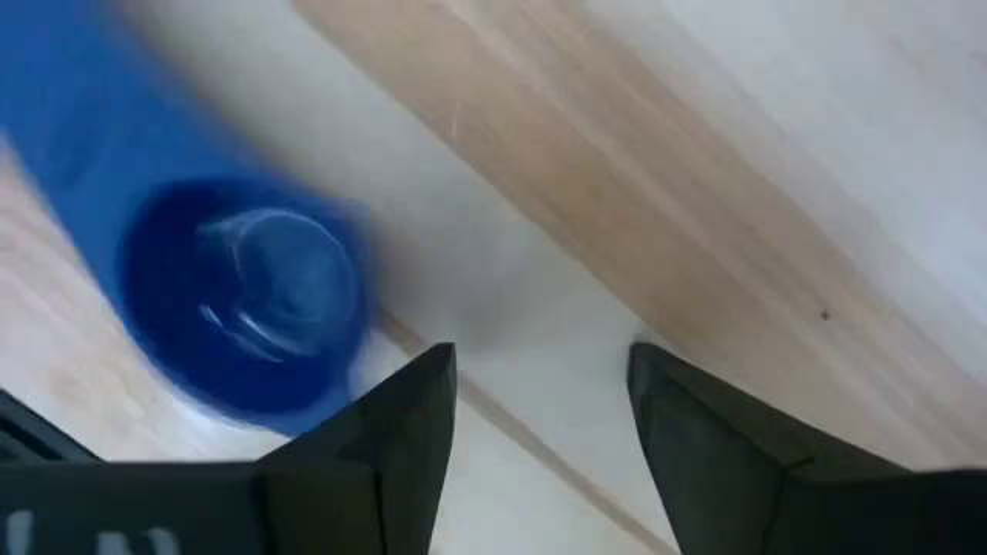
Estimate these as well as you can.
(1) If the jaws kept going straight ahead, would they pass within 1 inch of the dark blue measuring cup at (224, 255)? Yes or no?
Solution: No
